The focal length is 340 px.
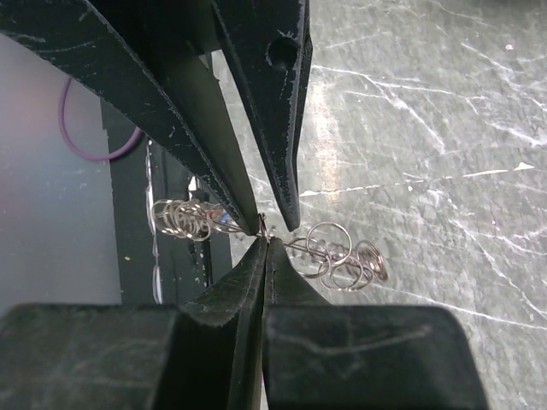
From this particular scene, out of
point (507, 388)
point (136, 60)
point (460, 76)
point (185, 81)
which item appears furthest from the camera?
point (460, 76)

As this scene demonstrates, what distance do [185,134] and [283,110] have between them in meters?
0.031

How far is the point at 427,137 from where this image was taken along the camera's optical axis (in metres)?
0.470

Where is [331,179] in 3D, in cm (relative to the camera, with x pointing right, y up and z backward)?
(7.1, 3.3, -46.6)

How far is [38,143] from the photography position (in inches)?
18.84

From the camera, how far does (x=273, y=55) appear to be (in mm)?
82

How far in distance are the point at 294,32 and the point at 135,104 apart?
0.152 ft

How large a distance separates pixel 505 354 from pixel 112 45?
543 millimetres

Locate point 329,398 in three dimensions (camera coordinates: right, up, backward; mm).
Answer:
(4, -17, -29)

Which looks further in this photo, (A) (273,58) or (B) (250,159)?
(B) (250,159)

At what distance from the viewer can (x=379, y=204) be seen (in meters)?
0.460

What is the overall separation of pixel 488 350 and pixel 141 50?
52.3 centimetres

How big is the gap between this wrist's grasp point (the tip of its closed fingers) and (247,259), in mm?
35

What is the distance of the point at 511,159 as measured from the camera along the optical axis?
1.521 feet

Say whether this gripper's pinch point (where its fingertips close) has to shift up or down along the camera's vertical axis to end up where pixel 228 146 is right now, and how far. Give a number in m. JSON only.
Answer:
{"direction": "up", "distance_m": 0.040}

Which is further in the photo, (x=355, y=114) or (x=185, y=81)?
(x=355, y=114)

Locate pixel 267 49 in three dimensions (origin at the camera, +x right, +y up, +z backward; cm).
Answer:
(-0.3, 3.7, -8.0)

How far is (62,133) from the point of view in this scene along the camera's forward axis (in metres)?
0.477

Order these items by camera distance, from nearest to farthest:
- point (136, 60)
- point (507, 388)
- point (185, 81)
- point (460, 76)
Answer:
1. point (136, 60)
2. point (185, 81)
3. point (507, 388)
4. point (460, 76)

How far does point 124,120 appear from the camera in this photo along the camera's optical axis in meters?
0.476

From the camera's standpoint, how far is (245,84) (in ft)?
0.289

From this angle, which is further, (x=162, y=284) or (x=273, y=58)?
(x=162, y=284)

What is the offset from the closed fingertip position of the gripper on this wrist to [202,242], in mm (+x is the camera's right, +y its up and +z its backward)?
(-99, -35, -310)

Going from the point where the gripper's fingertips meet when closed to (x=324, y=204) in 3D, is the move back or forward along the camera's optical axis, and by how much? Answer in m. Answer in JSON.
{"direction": "forward", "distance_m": 0.313}

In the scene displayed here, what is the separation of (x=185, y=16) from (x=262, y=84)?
3.9 centimetres

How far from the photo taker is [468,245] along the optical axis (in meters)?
0.451

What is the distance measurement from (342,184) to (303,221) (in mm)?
74
